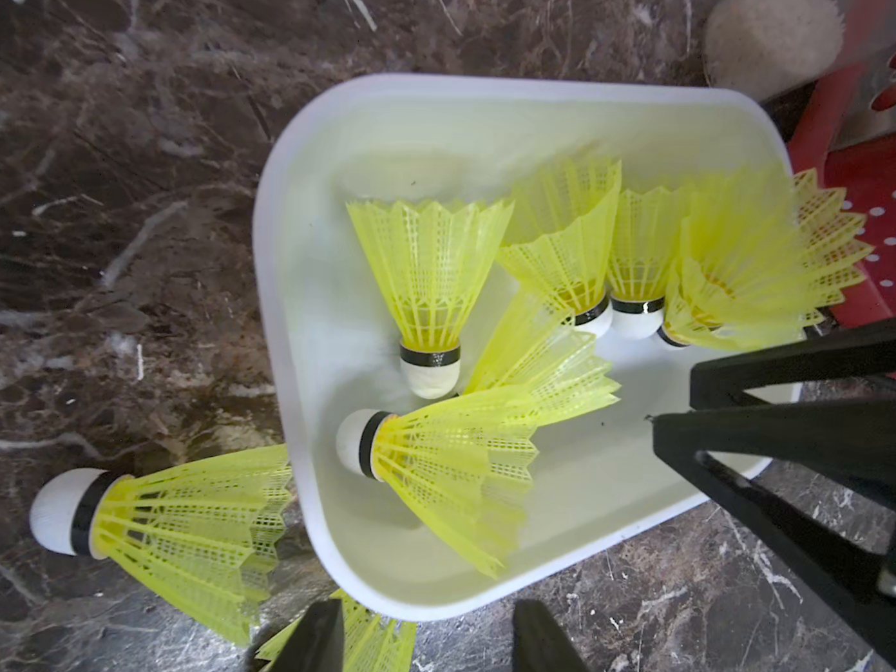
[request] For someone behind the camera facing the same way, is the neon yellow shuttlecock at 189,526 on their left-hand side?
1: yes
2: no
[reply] 1: yes
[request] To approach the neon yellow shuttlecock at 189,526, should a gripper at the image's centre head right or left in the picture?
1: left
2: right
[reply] 1: left
